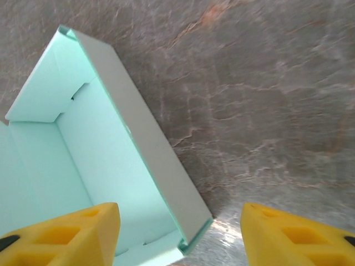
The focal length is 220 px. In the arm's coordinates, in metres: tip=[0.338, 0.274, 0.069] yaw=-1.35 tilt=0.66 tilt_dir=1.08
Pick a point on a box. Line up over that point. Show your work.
Box: at (83, 167)
Spot straight below the gripper: (220, 184)
Gap right in the image ≈ -0.129 m
Gap up in the image ≈ -0.001 m
Image right, in the arm's axes = (cos(yaw), sin(yaw)) = (cos(-1.35), sin(-1.35)) = (0.219, -0.976)
Image up, in the arm's axes = (-sin(yaw), cos(yaw)) = (0.976, 0.219)
Move = gap right × image right + gap up × image up = -0.129 × (0.219, -0.976) + (-0.001) × (0.976, 0.219) = (-0.029, 0.126) m
Goal = tip + move = (0.338, 0.274) + (-0.029, 0.126) = (0.309, 0.400) m
Distance to move = √((-0.029)² + 0.126²) = 0.129 m
Lined up to begin with (within 0.02 m)? 0.129 ≥ 0.02, so no
